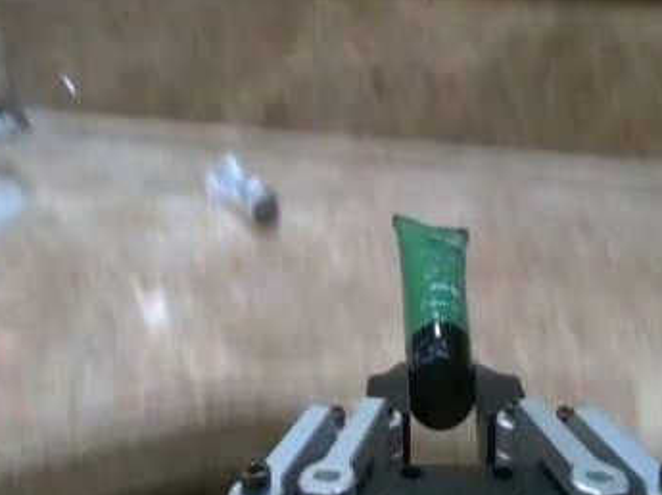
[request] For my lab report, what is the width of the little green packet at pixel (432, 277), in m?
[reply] 0.022 m
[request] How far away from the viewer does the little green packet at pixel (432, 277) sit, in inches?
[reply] 9.3 in
